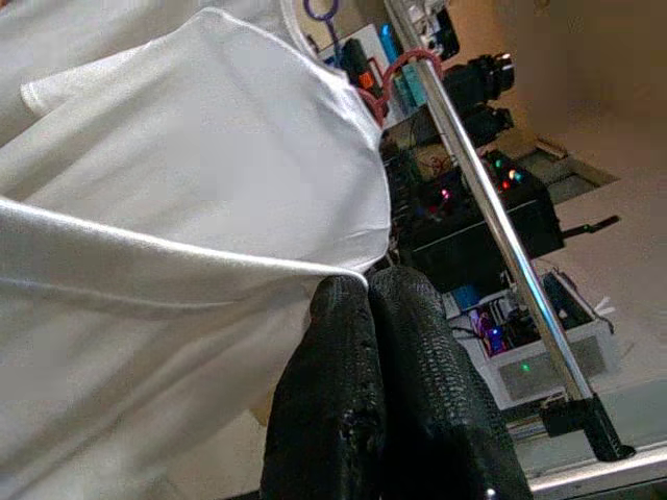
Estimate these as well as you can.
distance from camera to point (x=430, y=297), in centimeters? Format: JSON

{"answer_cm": 8.7}

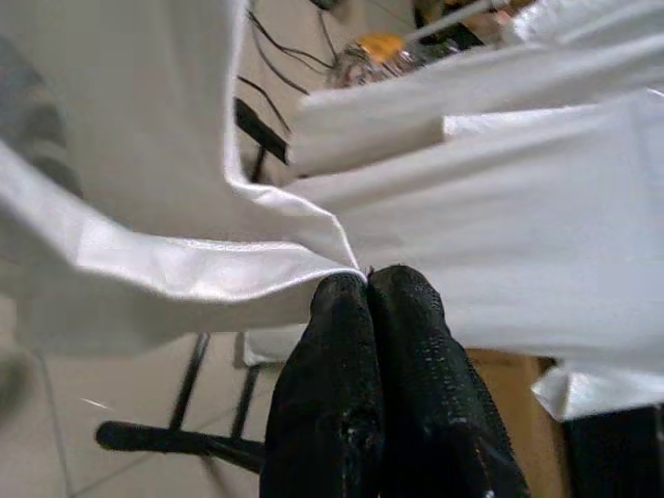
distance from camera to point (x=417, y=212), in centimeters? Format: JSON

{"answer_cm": 62.3}

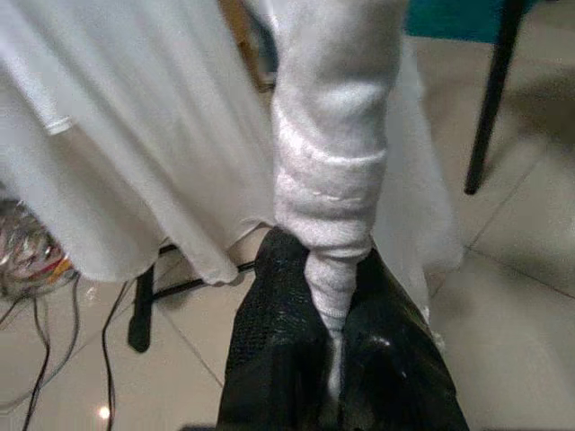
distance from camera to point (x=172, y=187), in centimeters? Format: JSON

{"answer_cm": 63.0}

